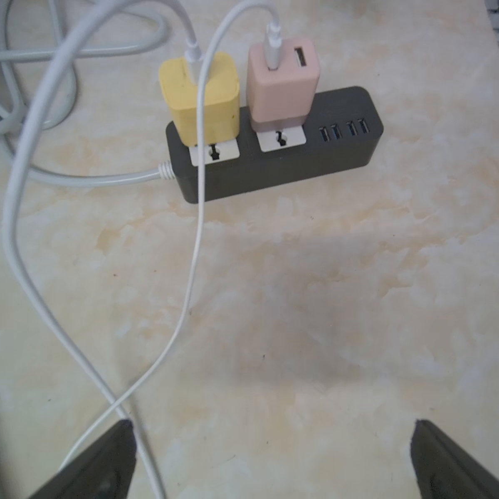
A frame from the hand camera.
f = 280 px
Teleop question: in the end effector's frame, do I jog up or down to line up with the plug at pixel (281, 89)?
Up.
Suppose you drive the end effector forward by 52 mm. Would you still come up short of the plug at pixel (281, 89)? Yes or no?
Yes.
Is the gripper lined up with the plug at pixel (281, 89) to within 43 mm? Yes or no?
No.
